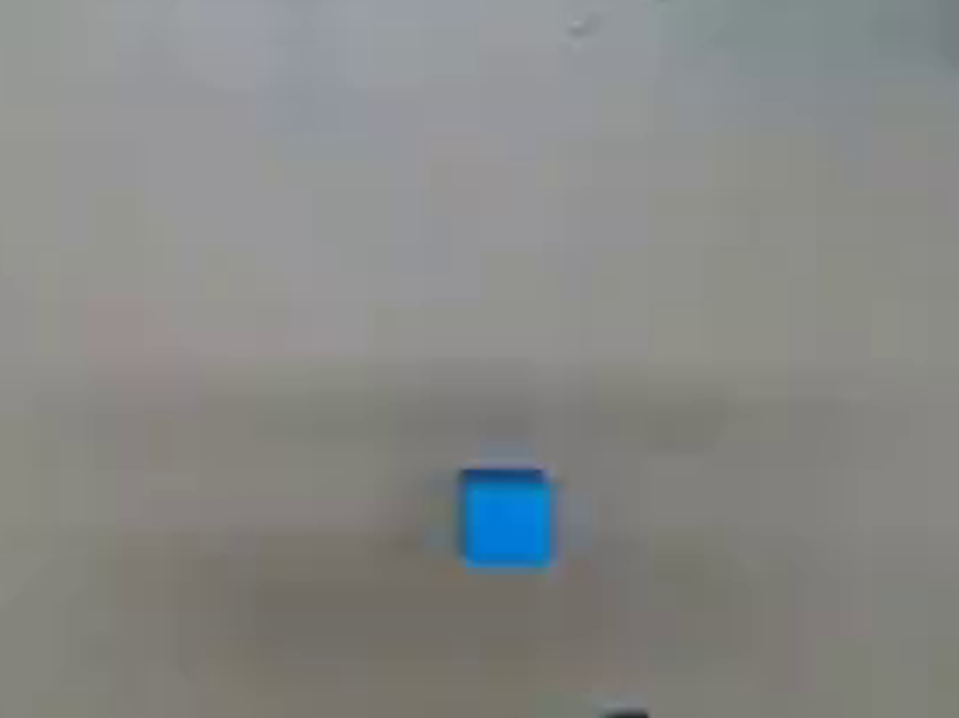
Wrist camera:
How wide is the blue magnetic block at (502,502) from the gripper's point of view?
=> 4.0 centimeters
i need the depth for the blue magnetic block at (502,502)
=> 57.9 centimeters
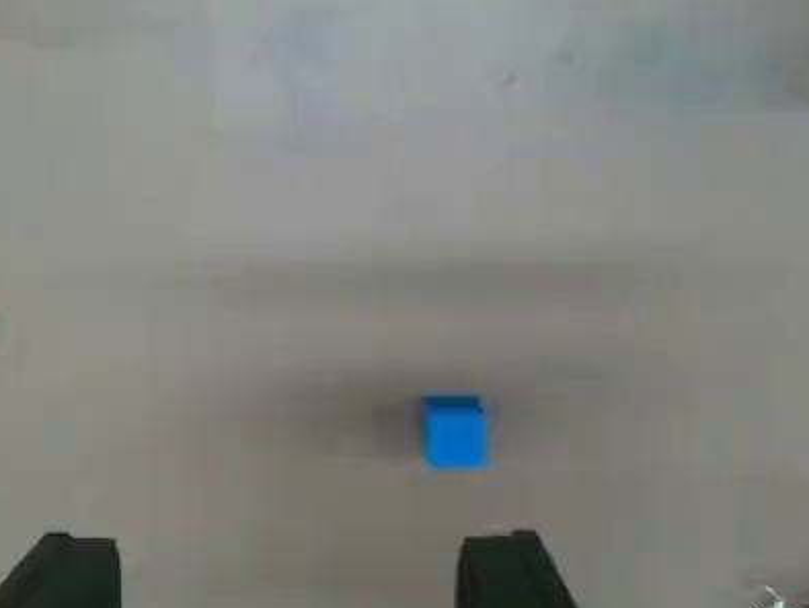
How wide is the blue block at (450,418) from the gripper's point of view?
=> 3.7 centimeters
i need the depth for the blue block at (450,418)
=> 47.7 centimeters
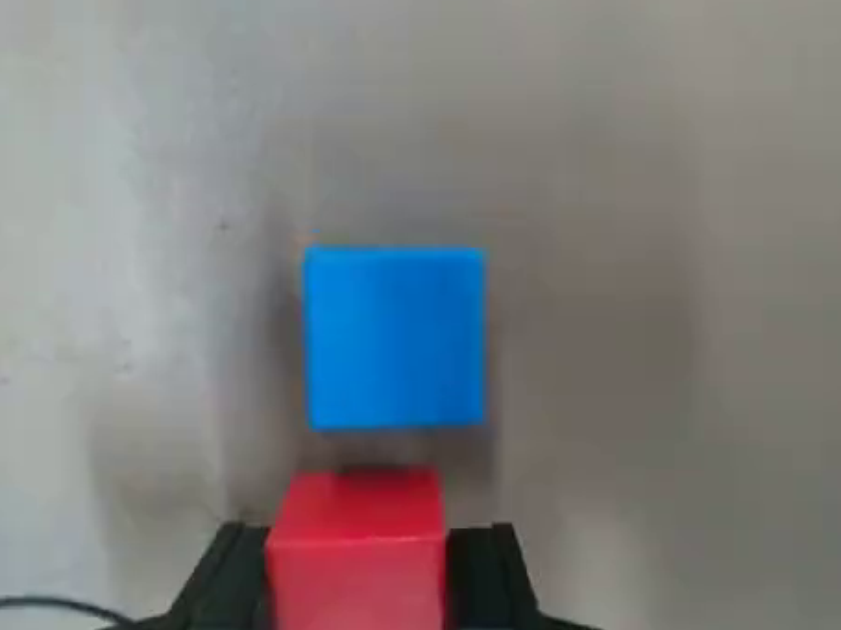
i need the depth for the red block at (357,538)
=> 12.7 centimeters
